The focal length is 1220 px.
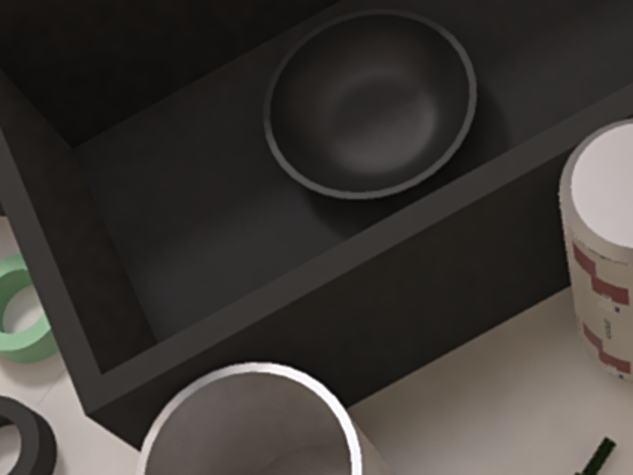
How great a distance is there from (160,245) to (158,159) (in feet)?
0.154

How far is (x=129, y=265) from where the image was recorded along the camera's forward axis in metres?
0.579

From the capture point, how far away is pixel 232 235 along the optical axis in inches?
22.51

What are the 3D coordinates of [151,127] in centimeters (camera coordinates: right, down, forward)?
(-8.2, -5.4, 60.7)

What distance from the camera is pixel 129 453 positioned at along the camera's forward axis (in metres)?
0.543

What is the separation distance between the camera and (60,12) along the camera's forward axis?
0.534 metres

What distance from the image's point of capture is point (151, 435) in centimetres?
42.8

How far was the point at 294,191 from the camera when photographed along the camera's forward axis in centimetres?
57.3

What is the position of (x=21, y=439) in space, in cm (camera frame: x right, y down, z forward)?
(-12.9, 8.9, 53.7)

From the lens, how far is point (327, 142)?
0.575m

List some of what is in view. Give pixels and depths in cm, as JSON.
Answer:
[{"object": "bolt", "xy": [593, 468], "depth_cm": 48.5}]

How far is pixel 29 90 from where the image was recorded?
56.5 cm
